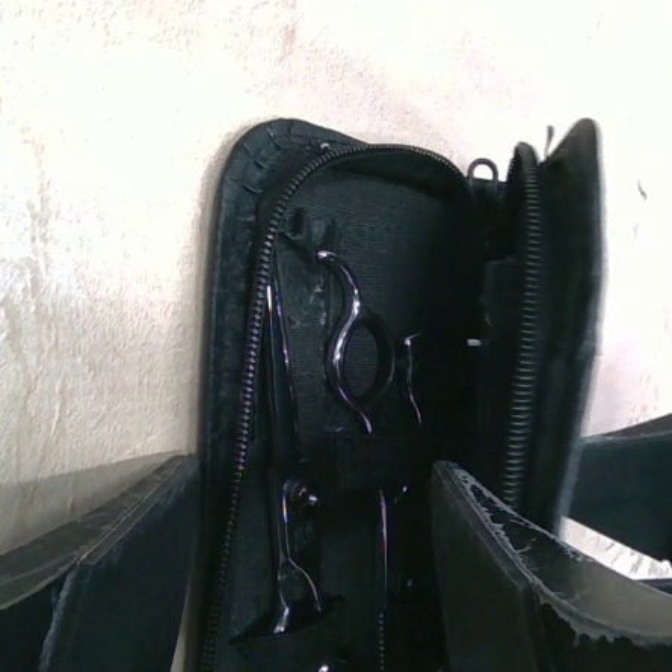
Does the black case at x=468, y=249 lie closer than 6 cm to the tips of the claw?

no

